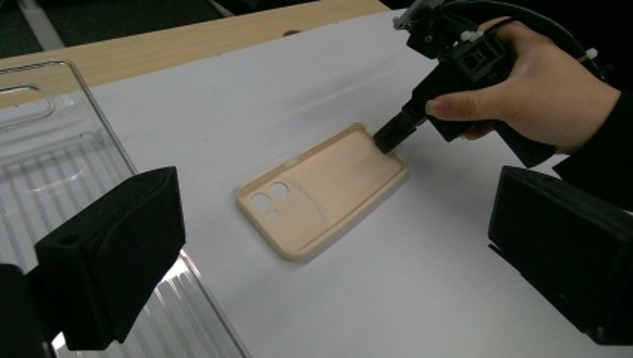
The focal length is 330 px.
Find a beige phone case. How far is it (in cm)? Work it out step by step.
Location: (306, 200)
Edges: (300, 153), (351, 225)
Size in pixels = √((351 - 300)² + (225 - 153)²) = 88 px
Real size ≈ 8.6 cm
Depth = focal length × real size / size in pixels = 330 × 8.6 / 88 = 32.2 cm
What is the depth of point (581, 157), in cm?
23.5
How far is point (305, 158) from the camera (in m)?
0.322
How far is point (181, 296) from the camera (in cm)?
22.3
